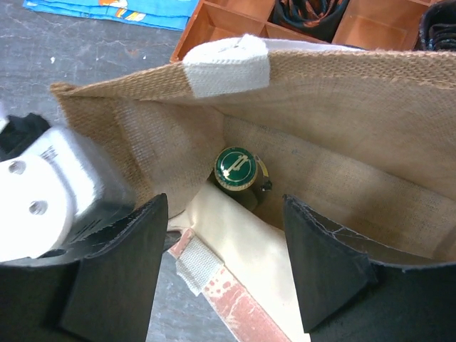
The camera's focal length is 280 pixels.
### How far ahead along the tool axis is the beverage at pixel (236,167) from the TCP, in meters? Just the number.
0.029

